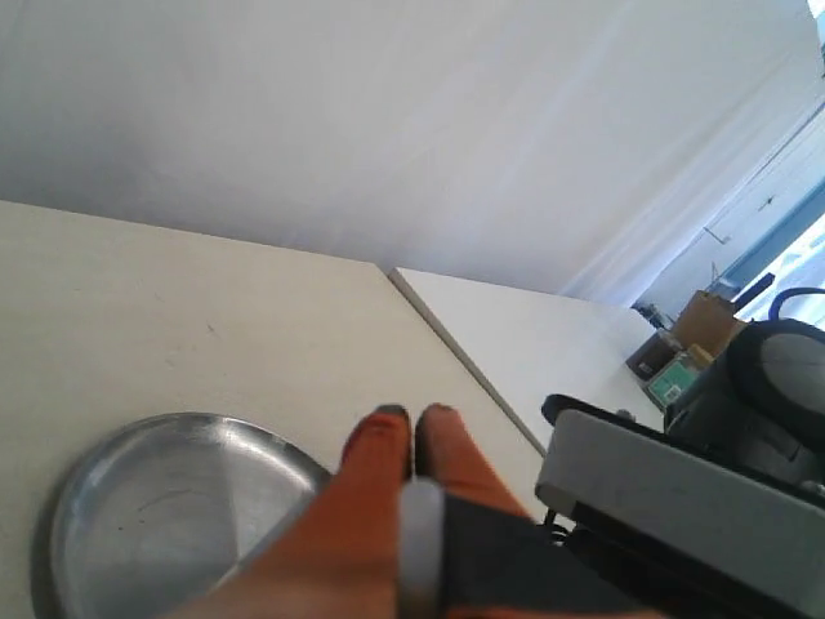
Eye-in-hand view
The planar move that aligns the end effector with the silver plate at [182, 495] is 17.1 centimetres left and 24.3 centimetres down.
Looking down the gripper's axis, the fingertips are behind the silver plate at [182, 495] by 28.6 centimetres.
